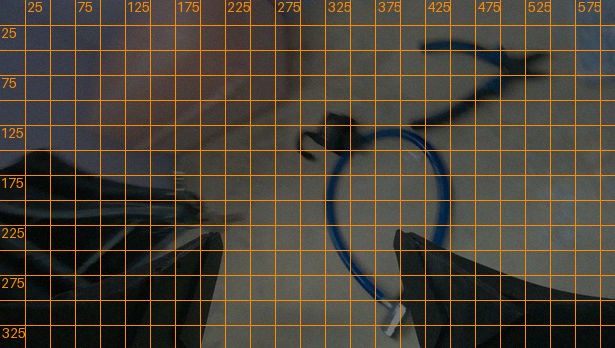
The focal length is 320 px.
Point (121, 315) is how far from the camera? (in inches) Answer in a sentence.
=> That's 2.7 inches.
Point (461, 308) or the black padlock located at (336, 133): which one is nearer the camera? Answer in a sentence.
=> I'd say point (461, 308).
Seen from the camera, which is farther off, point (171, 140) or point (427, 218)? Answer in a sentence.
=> That would be point (171, 140).
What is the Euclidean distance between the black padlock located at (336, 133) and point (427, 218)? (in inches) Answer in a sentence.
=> I'd say 6.8 inches.
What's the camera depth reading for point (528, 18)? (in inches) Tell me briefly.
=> 13.7 inches.
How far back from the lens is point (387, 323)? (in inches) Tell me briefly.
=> 14.0 inches from the camera.
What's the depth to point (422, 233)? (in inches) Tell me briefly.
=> 14.7 inches.
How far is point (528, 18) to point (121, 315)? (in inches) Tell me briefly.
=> Best guess: 17.7 inches.
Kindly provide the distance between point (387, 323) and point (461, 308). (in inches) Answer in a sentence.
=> It's about 11.9 inches.
